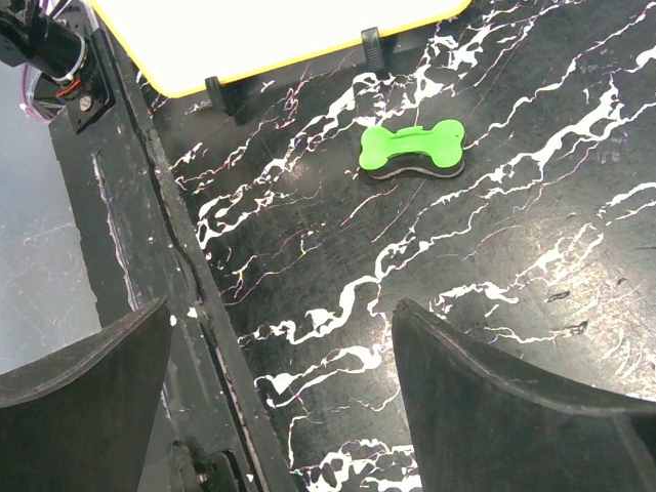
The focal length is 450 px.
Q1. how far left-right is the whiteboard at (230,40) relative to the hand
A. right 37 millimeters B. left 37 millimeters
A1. B

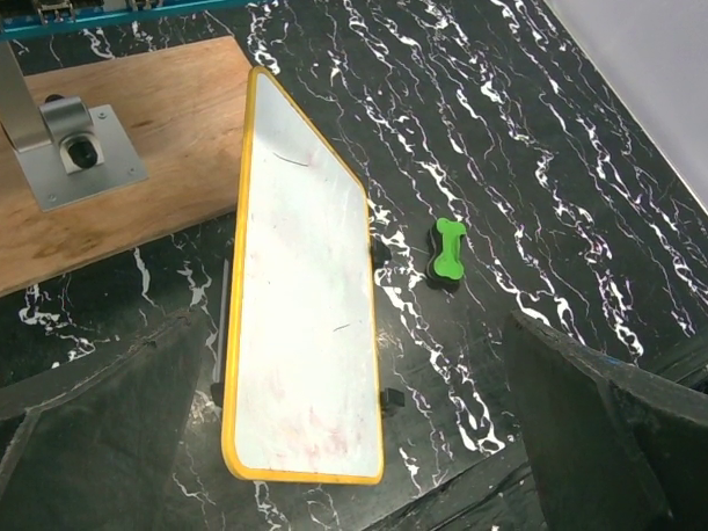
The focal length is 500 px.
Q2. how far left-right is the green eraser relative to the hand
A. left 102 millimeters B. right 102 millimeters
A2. B

